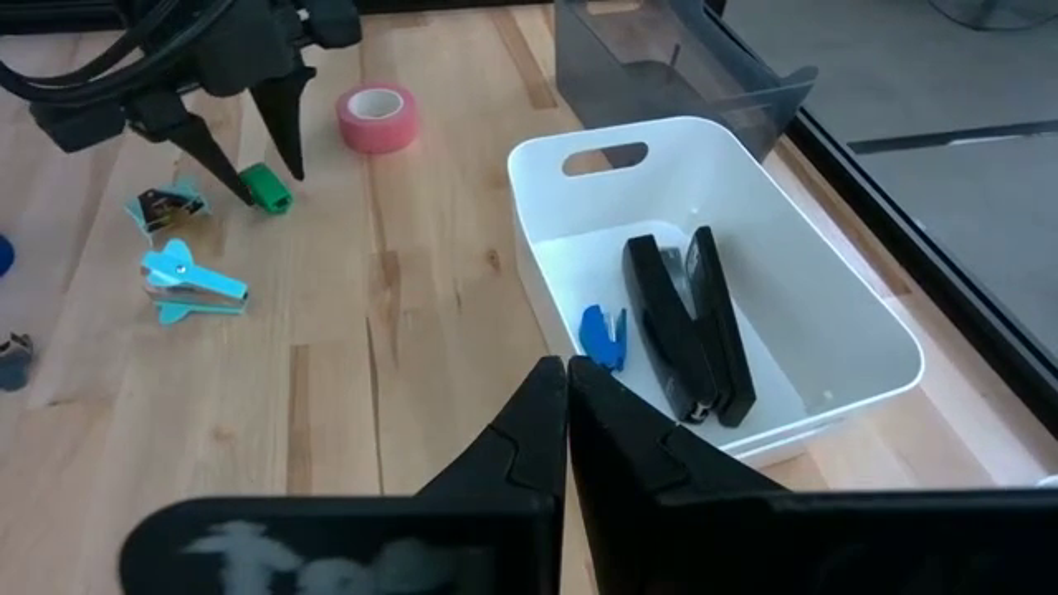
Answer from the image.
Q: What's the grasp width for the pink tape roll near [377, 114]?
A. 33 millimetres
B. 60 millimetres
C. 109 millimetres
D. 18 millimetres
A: B
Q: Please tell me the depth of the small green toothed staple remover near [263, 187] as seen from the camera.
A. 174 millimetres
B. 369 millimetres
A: B
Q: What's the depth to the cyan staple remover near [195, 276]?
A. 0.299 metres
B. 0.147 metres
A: A
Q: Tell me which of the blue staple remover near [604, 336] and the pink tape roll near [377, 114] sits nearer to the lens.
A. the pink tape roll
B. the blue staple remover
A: B
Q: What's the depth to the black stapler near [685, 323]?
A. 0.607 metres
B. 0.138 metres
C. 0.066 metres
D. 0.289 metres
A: D
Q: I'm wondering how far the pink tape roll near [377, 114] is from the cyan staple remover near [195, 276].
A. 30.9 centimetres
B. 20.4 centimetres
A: B
